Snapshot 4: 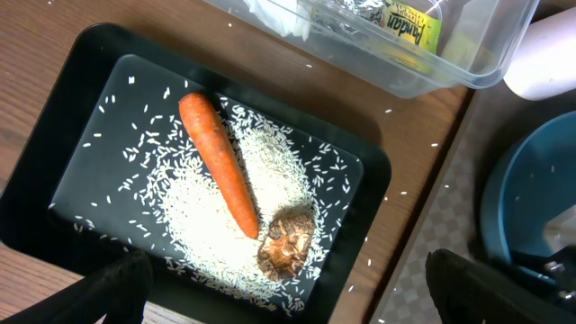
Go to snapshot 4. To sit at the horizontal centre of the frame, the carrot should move right.
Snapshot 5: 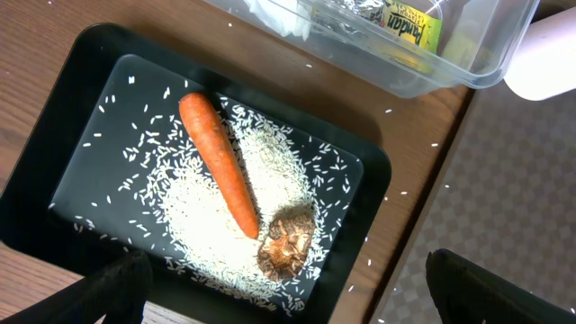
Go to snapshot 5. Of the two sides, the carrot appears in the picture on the left.
